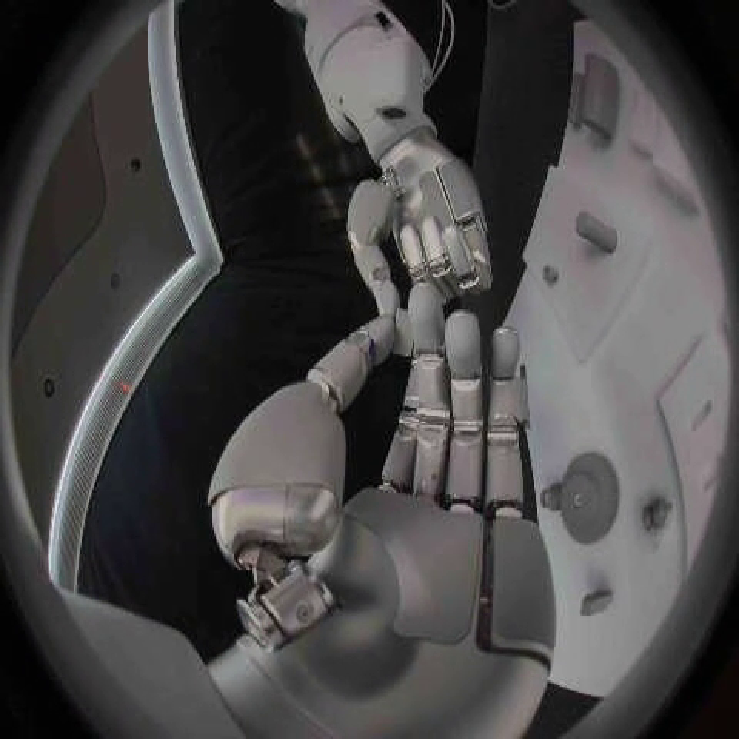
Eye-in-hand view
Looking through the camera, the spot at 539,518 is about 16.0 centimetres away.
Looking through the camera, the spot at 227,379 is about 86.0 centimetres away.
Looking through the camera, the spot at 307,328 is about 102.4 centimetres away.
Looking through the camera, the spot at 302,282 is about 121.4 centimetres away.
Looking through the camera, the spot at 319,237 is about 124.6 centimetres away.
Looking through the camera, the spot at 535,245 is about 19.1 centimetres away.
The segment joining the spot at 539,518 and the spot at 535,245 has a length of 25.2 centimetres.
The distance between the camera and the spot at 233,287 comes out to 123.8 centimetres.
